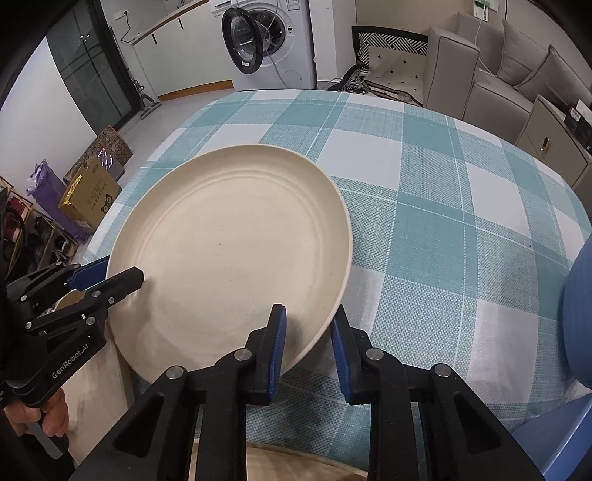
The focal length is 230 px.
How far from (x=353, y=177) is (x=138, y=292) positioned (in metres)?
0.20

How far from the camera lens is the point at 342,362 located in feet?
0.25

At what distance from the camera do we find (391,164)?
0.598 ft

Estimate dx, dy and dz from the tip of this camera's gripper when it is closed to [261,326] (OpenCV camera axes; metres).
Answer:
(-0.028, 0.006, 0.001)

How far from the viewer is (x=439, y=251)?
14.1 cm

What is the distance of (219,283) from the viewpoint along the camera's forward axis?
147 millimetres

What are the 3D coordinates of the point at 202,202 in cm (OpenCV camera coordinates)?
(-9.1, -4.7, 18.1)

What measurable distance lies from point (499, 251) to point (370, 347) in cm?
14.7

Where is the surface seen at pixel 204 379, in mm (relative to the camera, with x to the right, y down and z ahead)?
(-36, 44, 66)

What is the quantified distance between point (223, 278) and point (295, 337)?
6.5 cm

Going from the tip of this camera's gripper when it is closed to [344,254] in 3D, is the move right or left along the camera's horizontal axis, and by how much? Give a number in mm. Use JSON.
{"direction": "right", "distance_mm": 20}

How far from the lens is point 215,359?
12.1 cm

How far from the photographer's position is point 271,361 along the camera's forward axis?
73 mm

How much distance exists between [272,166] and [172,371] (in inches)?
6.44

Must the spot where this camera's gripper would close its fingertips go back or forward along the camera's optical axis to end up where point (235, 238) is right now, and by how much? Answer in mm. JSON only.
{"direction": "forward", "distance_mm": 32}

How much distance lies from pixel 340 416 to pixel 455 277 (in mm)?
116

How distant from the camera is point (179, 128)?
0.894 ft

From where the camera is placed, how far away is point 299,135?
0.21 meters

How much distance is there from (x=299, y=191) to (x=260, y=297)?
0.271ft

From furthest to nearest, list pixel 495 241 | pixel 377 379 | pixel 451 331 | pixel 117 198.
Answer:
pixel 117 198
pixel 495 241
pixel 451 331
pixel 377 379

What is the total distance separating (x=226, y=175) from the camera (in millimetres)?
187

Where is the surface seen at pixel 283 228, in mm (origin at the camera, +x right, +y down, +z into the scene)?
(-16, -19, 160)

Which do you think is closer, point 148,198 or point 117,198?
point 148,198

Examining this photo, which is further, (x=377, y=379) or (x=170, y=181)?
(x=170, y=181)

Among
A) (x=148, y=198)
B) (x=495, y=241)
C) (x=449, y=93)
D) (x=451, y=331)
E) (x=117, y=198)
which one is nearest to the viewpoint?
(x=451, y=331)

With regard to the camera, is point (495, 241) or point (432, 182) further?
point (432, 182)

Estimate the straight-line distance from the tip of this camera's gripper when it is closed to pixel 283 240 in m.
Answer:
0.06
